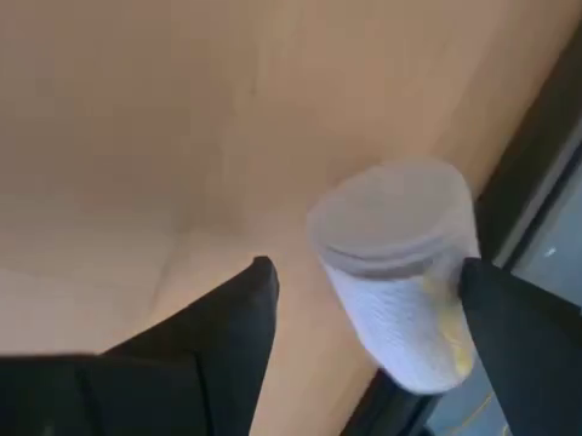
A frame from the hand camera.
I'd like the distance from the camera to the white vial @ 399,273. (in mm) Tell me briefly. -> The white vial @ 399,273 appears at a camera distance of 97 millimetres.
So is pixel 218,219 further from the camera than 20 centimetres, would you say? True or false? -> False.
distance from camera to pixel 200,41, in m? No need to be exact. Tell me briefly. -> From the lens, pixel 200,41 is about 0.09 metres away.
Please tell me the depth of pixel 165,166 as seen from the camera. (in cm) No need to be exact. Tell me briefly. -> The range from the camera to pixel 165,166 is 10 centimetres.
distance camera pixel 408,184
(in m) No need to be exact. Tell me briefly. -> The distance between the lens and pixel 408,184 is 0.11 metres.
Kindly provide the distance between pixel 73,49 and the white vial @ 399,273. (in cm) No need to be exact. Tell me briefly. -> The white vial @ 399,273 lies at a distance from pixel 73,49 of about 9 centimetres.
